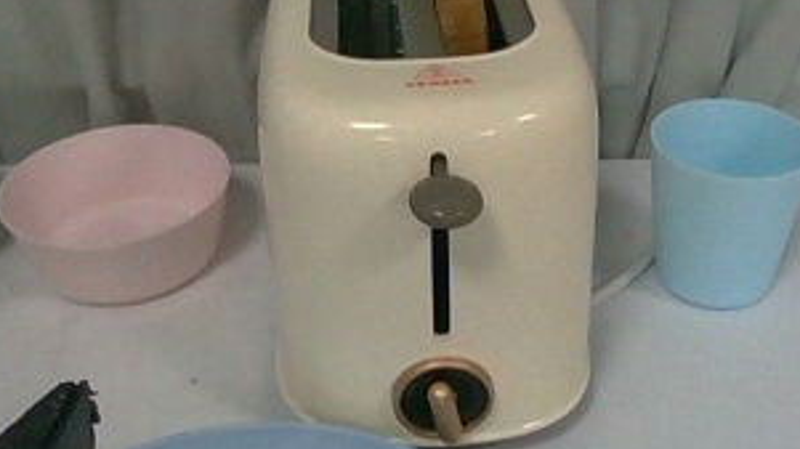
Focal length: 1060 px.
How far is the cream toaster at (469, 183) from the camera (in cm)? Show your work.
True span ≈ 12.0 cm
Endpoints: (264, 183), (594, 183)
Span in the image = 594 - 264 = 330 px
Depth = focal length · true span / span in the image = 1060 · 12.0 / 330 = 38.5 cm
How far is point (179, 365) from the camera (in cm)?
49.0
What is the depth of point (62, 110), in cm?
61.5
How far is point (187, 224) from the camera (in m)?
0.511
